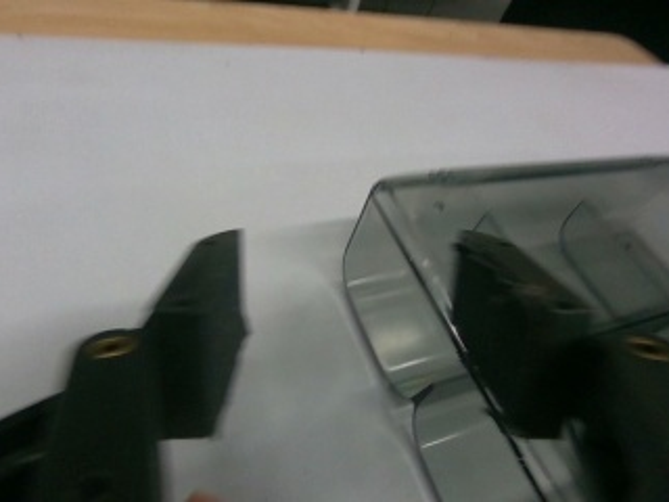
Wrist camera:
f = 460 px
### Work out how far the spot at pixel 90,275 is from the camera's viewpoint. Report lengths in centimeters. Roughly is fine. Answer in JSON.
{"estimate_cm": 15}

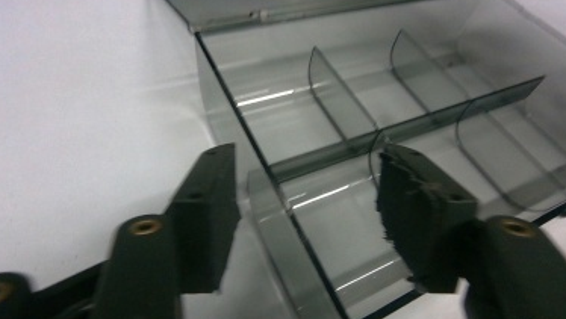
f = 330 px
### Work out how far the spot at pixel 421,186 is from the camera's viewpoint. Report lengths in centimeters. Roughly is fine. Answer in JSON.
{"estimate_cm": 8}

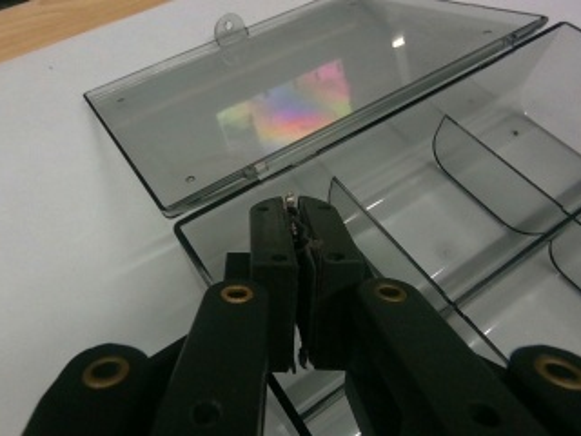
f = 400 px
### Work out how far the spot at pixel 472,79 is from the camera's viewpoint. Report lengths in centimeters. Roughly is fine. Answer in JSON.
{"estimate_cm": 17}

